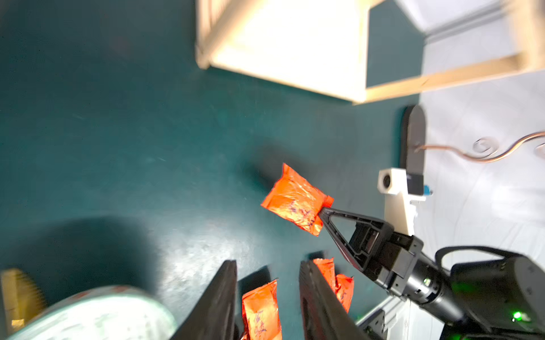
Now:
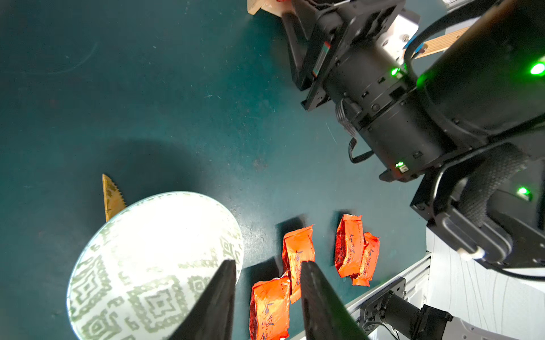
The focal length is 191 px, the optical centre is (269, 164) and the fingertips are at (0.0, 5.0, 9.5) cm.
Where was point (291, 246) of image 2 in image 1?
[250, 306]
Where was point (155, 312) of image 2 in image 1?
out of view
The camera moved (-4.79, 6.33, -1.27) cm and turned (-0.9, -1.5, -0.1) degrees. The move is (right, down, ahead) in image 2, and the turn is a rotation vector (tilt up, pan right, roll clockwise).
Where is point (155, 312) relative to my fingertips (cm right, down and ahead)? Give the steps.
Match in image 1: out of view, so can't triangulate
Depth by eye ≈ 16.3 cm
Right of the camera ≈ -9.7 cm
Down from the camera ≈ 11.9 cm
Offset = (right, down, depth) - fingertips = (-9.7, 11.9, 16.3) - (0.0, 5.0, 9.5) = (-9.7, 6.9, 6.8) cm
Between the fingers? no
